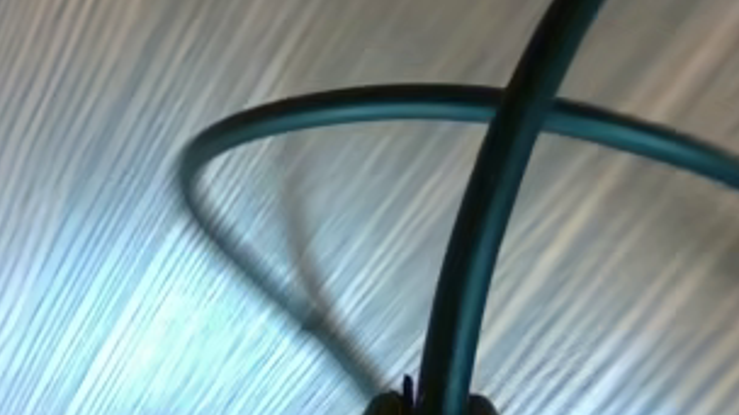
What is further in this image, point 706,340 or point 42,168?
point 42,168

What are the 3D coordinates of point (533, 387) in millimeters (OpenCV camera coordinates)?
(47, 50, 223)

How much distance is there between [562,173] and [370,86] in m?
0.054

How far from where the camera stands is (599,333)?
0.212 metres

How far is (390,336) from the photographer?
228mm

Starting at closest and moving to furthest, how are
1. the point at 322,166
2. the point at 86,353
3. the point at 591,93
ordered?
the point at 591,93
the point at 322,166
the point at 86,353

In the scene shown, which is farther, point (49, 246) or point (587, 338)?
point (49, 246)

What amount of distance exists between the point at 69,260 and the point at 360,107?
104mm

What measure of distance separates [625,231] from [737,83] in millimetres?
46

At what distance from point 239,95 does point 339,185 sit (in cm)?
3.5

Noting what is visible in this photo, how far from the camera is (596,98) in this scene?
18.7 centimetres

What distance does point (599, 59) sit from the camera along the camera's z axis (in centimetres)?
18.3

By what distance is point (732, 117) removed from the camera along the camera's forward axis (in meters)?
0.181

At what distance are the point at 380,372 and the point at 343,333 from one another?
1.6 centimetres

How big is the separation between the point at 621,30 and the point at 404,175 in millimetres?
66

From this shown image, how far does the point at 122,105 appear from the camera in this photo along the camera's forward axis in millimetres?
219

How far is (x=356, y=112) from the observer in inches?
8.01

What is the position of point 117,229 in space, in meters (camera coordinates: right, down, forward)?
(-0.072, 0.006, 0.235)

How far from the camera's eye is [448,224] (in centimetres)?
21.0

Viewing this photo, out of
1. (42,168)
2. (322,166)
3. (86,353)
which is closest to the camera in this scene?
(322,166)

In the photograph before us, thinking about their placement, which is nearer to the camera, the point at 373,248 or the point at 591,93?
the point at 591,93

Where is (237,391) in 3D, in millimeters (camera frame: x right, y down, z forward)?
(-39, 56, 248)

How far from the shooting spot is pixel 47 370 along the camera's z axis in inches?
10.33
